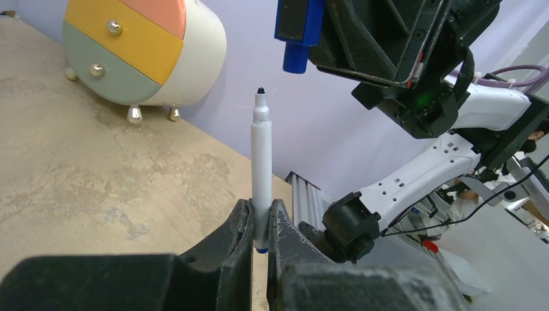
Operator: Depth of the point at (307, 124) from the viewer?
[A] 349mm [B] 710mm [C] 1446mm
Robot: B
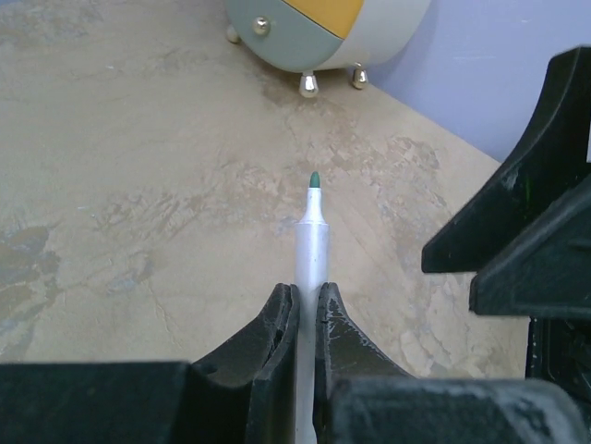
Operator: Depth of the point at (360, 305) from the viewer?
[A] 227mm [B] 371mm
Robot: B
